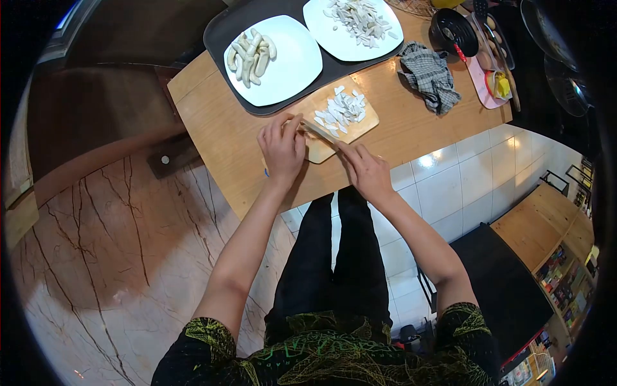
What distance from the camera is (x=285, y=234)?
125.0cm

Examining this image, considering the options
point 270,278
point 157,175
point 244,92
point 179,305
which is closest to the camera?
point 179,305

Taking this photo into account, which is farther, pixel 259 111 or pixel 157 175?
pixel 157 175

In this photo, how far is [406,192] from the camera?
1171 mm

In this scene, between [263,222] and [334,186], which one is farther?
[334,186]

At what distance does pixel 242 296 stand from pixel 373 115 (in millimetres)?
488

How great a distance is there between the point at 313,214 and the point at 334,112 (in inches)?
20.79

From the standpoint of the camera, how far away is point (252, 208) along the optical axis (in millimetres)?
413

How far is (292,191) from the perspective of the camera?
1.774 feet

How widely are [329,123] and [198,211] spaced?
0.523m

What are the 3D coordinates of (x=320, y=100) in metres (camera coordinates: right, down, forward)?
(0.034, -0.237, 0.415)

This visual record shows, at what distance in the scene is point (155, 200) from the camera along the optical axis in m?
0.462

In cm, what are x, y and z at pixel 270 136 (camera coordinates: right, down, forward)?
(-7.1, -13.3, 38.0)

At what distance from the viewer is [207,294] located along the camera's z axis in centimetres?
28.9

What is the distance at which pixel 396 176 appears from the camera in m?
1.130

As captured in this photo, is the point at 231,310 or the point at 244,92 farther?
the point at 244,92

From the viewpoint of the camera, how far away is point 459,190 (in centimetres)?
110.0

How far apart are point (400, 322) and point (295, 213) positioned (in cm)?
178.1

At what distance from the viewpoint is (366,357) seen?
0.624ft

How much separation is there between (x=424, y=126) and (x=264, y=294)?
2.834ft

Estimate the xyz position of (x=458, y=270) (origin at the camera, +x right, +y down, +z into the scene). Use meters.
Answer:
(0.319, 0.142, 0.300)

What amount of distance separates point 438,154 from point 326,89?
1.031 meters

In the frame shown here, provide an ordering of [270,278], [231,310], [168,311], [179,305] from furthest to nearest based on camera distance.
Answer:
[270,278] > [179,305] > [168,311] > [231,310]
